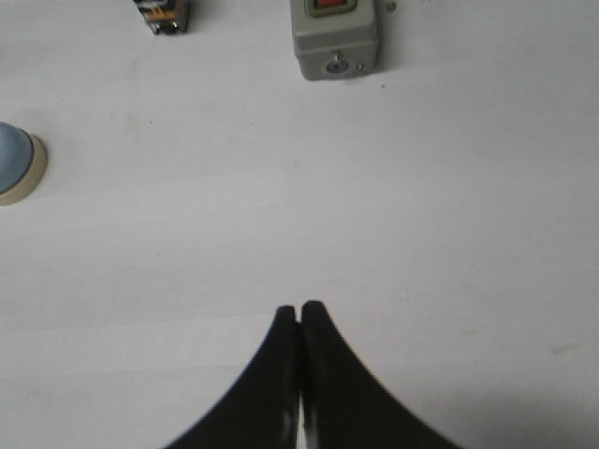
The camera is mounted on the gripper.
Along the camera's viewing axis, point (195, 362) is 29.6 centimeters out.
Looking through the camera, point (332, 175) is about 33.3 centimeters away.
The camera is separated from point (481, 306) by 28.3 centimeters.
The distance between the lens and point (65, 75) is 40.3 centimeters.
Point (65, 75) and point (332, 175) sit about 25.4 centimeters from each other.
